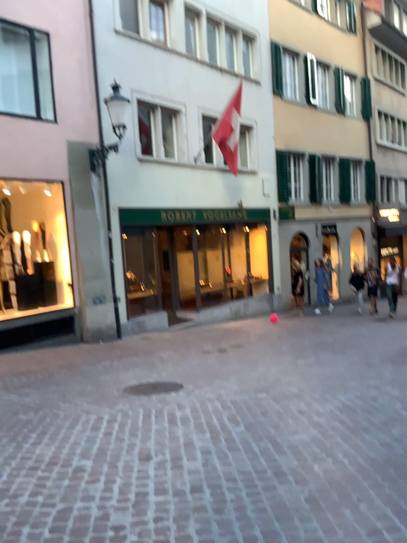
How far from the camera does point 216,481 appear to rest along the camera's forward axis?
2.75m

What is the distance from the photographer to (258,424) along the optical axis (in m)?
3.75

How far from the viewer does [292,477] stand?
9.15 feet

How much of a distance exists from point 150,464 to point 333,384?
8.14ft

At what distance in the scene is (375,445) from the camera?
321 centimetres

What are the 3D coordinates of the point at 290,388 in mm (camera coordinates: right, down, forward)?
(922, 1287, 4762)

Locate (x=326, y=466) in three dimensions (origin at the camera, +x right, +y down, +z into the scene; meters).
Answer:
(0.80, 1.29, 2.91)

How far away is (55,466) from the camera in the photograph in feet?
10.0

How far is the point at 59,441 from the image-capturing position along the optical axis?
351 cm

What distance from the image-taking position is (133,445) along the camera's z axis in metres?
3.38

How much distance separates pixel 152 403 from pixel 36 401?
3.99 feet

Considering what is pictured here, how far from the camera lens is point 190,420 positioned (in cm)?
392

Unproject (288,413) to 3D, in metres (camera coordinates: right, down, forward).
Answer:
(0.76, 1.30, 4.00)

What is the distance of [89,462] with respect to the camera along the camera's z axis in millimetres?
3096
